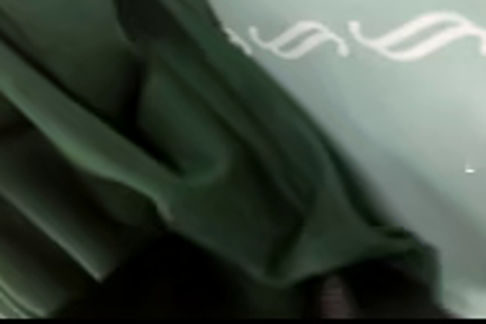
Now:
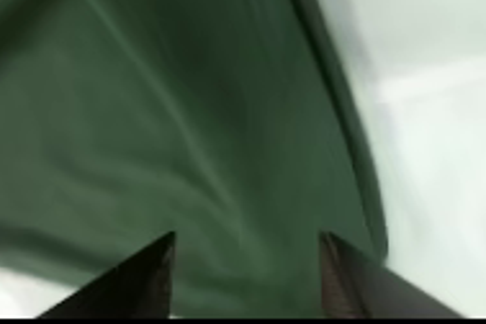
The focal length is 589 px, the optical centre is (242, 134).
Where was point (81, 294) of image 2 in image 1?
on the gripper
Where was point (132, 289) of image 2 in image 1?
on the gripper
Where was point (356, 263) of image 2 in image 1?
on the gripper
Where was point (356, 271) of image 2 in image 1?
on the gripper
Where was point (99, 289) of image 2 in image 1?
on the gripper
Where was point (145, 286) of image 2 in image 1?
on the gripper
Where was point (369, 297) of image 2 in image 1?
on the gripper
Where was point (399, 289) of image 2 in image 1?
on the gripper
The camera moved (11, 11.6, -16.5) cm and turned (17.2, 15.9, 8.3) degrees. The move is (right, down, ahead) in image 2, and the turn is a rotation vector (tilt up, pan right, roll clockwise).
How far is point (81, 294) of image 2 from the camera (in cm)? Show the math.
In image 1: it moves with the camera, so can't triangulate
Depth ~ 14.2 cm
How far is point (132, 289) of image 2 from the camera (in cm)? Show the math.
In image 1: it moves with the camera, so can't triangulate
Depth ~ 14.6 cm
